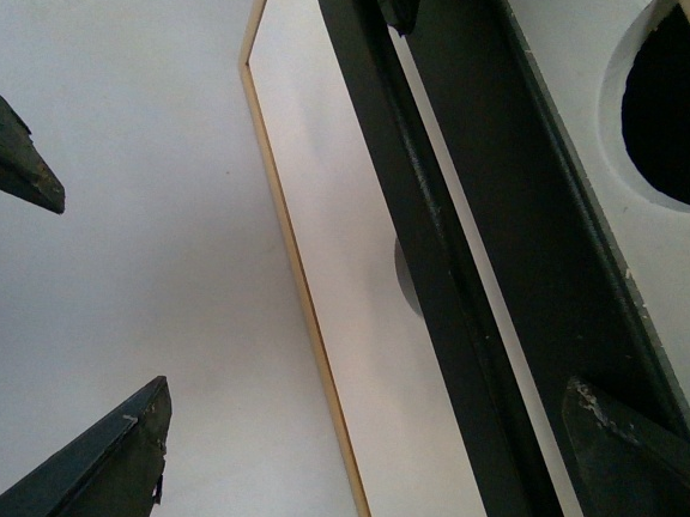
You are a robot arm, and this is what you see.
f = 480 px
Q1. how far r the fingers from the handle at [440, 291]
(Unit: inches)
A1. It's 1.1 in.

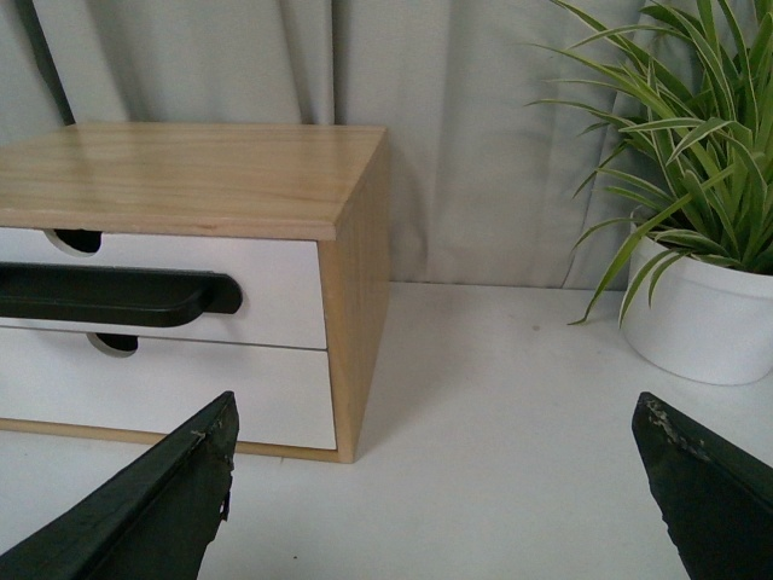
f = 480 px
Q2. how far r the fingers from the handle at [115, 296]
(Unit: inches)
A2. It's 10.2 in.

